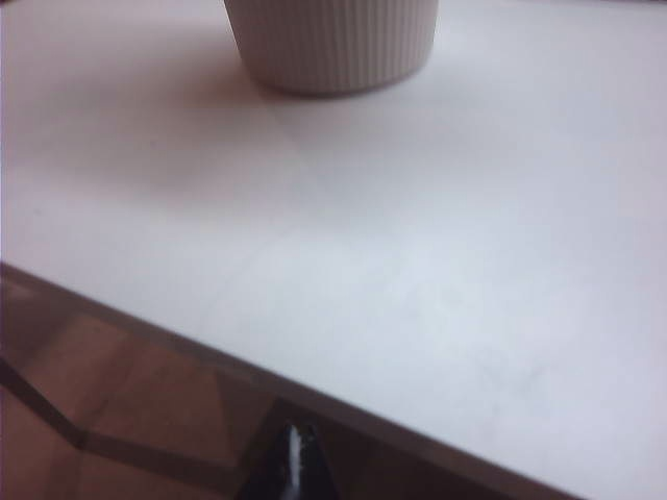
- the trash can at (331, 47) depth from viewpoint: 387 millimetres.
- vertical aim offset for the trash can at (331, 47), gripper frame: Up by 19 millimetres.
